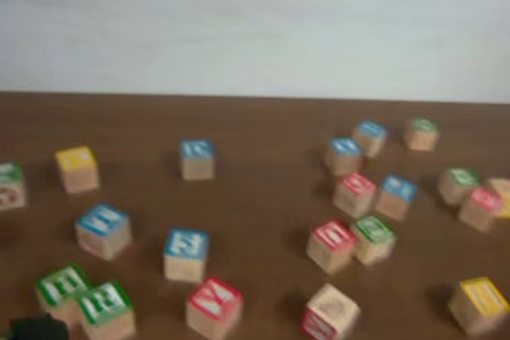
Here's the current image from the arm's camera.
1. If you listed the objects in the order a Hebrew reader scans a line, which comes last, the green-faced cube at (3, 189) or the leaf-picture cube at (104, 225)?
the green-faced cube
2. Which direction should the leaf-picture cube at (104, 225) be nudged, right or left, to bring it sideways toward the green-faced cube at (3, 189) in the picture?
left
